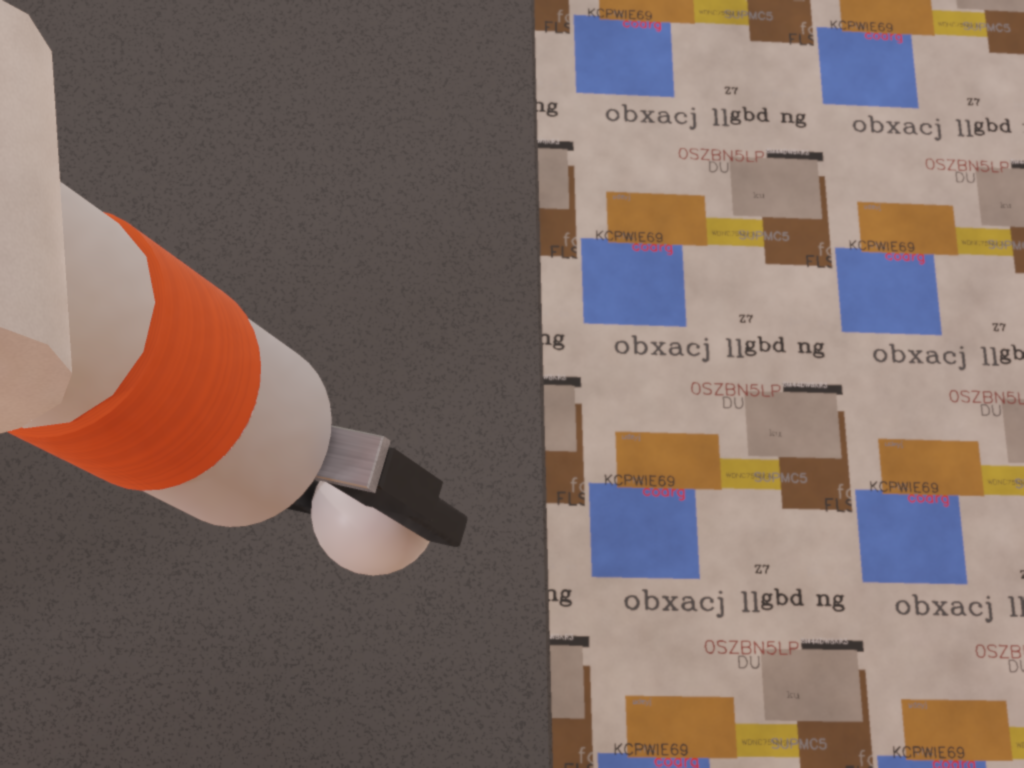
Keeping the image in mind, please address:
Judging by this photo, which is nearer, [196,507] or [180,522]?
[196,507]

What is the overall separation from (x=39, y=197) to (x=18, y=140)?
1.3cm

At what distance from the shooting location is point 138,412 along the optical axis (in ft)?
1.776

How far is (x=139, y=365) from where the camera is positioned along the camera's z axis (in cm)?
53.3

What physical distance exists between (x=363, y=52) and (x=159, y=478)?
46.2cm

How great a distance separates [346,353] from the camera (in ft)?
3.091

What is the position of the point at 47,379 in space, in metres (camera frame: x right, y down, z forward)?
(-0.102, -0.001, 0.472)

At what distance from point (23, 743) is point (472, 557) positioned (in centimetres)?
19.9

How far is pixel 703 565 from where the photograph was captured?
1668 millimetres

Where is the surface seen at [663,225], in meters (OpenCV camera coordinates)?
(0.125, -0.131, 1.779)

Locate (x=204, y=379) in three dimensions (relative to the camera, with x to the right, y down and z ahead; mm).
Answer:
(-80, -1, 558)

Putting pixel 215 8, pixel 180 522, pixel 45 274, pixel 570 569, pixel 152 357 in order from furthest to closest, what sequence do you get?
pixel 570 569
pixel 215 8
pixel 180 522
pixel 152 357
pixel 45 274

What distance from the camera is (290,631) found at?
2.924ft

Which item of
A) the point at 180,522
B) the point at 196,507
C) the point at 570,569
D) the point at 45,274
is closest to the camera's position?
the point at 45,274

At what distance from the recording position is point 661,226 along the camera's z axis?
1.779 meters

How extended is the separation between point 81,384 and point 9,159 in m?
0.075

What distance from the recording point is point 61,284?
0.475m

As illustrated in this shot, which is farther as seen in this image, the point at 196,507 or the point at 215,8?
the point at 215,8

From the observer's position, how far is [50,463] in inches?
35.70

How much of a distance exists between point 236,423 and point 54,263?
11.6cm

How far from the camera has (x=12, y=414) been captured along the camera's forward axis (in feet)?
1.602

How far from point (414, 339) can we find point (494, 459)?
0.066 m
